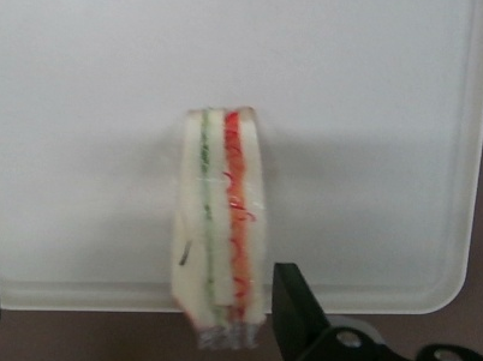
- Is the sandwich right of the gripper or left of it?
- Right
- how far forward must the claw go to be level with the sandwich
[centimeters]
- Approx. 10.5 centimetres
